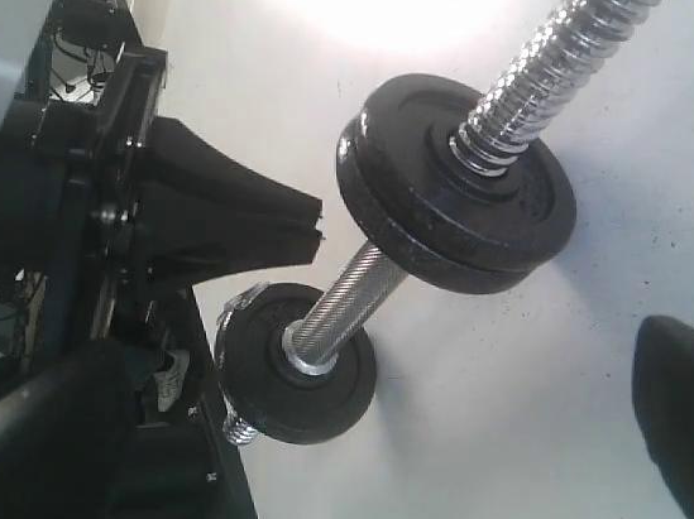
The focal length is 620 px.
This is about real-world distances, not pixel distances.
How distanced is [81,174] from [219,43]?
529mm

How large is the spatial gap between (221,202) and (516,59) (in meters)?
0.113

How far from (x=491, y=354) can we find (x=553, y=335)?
0.122 feet

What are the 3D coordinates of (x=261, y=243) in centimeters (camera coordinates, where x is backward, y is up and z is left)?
(-23.8, 0.6, 3.3)

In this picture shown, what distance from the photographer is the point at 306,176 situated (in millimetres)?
464

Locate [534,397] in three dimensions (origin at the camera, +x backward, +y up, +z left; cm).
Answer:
(-25.6, -5.6, -7.7)

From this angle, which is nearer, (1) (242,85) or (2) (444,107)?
(2) (444,107)

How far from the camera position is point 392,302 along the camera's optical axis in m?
0.351

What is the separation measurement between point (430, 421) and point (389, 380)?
1.59 inches

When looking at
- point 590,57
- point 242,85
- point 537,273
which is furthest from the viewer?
point 242,85

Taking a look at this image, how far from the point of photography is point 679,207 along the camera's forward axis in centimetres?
20.7

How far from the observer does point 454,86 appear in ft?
0.775

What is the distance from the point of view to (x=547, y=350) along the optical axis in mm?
251

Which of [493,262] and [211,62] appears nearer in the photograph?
[493,262]

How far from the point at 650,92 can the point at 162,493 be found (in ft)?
1.569

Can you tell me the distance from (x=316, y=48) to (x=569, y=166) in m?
0.276

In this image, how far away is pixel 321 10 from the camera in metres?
0.468

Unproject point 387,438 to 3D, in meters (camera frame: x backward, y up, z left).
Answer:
(-0.346, -0.098, -0.022)

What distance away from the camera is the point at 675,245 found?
0.207m

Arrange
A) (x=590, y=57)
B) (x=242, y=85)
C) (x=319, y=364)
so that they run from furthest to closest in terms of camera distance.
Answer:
(x=242, y=85), (x=319, y=364), (x=590, y=57)

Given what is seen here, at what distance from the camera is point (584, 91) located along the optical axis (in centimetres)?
24.5

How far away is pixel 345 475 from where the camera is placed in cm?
38.2

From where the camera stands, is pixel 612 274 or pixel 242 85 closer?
pixel 612 274
